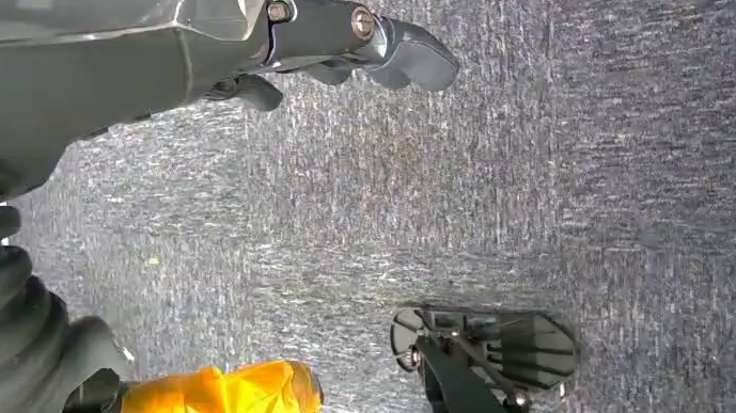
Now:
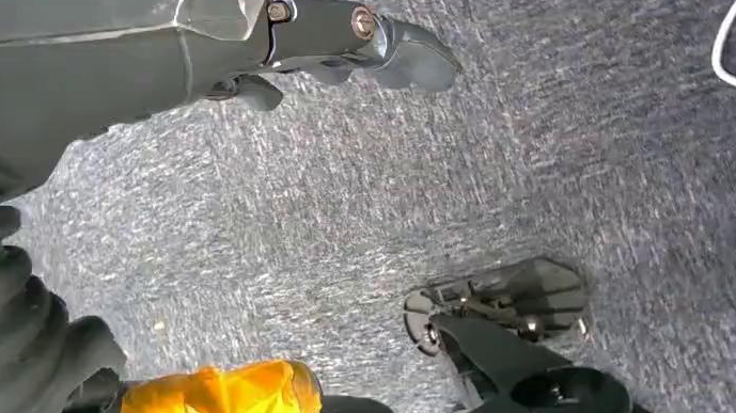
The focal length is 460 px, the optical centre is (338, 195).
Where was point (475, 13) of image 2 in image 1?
[553, 50]
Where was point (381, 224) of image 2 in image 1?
[394, 232]
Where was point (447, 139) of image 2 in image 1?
[484, 169]
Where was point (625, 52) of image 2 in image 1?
[696, 138]
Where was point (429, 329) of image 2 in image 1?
[413, 351]
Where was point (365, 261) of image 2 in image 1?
[368, 263]
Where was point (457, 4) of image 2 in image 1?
[537, 35]
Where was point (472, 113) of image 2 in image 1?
[518, 152]
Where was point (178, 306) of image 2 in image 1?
[176, 248]
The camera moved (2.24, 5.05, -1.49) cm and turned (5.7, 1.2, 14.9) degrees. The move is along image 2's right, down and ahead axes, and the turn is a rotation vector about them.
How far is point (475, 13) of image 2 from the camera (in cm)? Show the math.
Match in image 1: (553, 50)
Lens distortion: small
Without the rotation = (553, 50) rotated by (-5.7, -1.2, -14.9) degrees = (498, 53)
Parallax in y = 53 - 13 = 40 px
Pixels from centre = 53 - 195 = -142 px
Depth = (focal length * move down - pixels from centre * move ahead) / parallax = (460 * 5.05 - (-142) * (-1.49)) / 40 = (2323 - 211.58) / 40 = 2111.42 / 40 = 52.8 cm
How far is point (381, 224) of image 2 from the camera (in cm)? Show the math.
Match in image 1: (394, 232)
Lens distortion: small
Without the rotation = (394, 232) rotated by (-5.7, -1.2, -14.9) degrees = (399, 263)
Parallax in y = 263 - 224 = 39 px
Pixels from centre = 263 - 195 = 68 px
Depth = (focal length * move down - pixels from centre * move ahead) / parallax = (460 * 5.05 - 68 * (-1.49)) / 39 = (2323 - (-101.32)) / 39 = 2424.32 / 39 = 62.2 cm
